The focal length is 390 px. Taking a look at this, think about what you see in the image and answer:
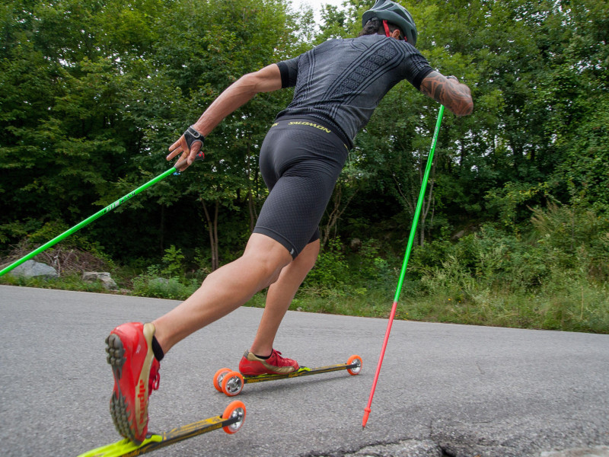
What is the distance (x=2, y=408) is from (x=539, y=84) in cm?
1592

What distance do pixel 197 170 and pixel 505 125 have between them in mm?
10811

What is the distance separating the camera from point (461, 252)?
1030 centimetres

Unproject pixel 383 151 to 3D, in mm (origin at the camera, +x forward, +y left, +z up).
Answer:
(13023, -2616, 2540)

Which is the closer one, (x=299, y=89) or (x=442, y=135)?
(x=299, y=89)

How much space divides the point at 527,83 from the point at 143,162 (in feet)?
43.4

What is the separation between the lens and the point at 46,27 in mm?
13109

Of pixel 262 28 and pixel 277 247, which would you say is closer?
pixel 277 247

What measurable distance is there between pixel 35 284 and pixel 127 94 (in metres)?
7.79

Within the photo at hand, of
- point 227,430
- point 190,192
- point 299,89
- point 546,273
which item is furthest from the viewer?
point 190,192

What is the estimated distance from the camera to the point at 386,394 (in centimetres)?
201

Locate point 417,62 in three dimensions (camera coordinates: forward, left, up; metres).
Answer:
(1.86, -0.54, 0.79)

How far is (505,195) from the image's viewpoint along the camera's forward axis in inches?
497

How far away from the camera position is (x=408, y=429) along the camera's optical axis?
1563 millimetres

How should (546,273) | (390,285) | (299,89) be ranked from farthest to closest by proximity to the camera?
1. (390,285)
2. (546,273)
3. (299,89)

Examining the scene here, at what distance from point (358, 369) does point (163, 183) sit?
11.0m

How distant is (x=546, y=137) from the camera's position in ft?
43.8

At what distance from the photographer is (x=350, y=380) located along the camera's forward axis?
2.30 m

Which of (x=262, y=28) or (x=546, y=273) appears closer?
(x=546, y=273)

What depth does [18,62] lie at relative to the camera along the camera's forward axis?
1216 centimetres

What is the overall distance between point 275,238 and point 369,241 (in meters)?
13.6

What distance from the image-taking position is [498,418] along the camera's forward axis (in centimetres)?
172

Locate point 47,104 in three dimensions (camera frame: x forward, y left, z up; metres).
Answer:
(12.77, 8.36, 4.03)
